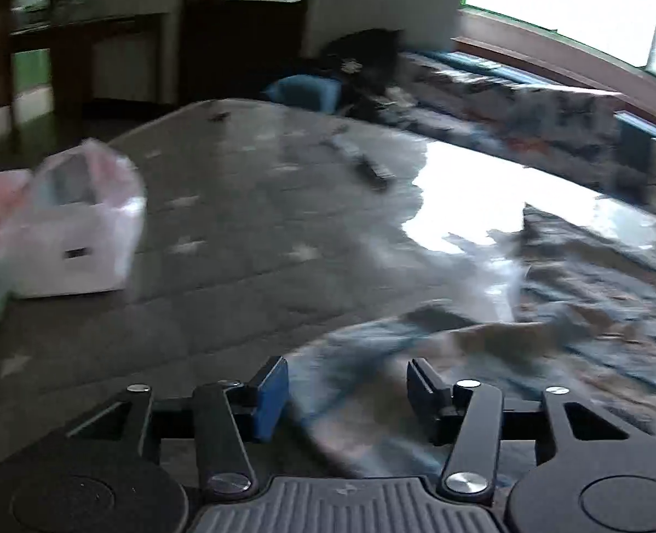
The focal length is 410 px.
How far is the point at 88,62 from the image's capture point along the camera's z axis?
2.359 m

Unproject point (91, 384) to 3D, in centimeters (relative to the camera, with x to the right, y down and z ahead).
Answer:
(-12.7, 6.2, 18.5)

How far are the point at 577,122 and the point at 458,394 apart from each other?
6.627ft

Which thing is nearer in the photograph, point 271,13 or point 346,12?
point 346,12

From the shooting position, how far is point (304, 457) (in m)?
0.172

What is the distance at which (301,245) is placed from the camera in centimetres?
31.0

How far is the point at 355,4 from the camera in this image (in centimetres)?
182.5

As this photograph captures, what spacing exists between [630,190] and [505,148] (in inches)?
30.98

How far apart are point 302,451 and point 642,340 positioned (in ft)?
0.929

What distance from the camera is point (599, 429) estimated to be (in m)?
0.070

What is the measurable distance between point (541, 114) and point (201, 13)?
214.6 centimetres

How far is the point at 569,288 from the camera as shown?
0.301 metres

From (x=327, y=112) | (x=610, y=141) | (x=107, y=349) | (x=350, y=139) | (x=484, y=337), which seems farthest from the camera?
(x=610, y=141)

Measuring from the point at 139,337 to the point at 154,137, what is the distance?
1.119 feet

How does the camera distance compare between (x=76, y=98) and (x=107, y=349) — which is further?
(x=76, y=98)

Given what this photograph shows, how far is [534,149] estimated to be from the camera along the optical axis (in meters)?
1.658

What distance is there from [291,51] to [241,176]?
2.108 metres

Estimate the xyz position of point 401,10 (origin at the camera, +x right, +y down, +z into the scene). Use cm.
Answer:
(36.0, -132.2, 178.3)

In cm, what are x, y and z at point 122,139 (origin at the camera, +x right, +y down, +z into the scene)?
(-26.2, -16.0, 45.4)

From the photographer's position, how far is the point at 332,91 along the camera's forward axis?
142.6cm

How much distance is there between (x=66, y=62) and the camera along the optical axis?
2.262 m

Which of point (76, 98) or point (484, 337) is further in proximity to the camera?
point (76, 98)

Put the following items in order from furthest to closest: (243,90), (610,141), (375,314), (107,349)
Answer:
(243,90) > (610,141) > (375,314) > (107,349)
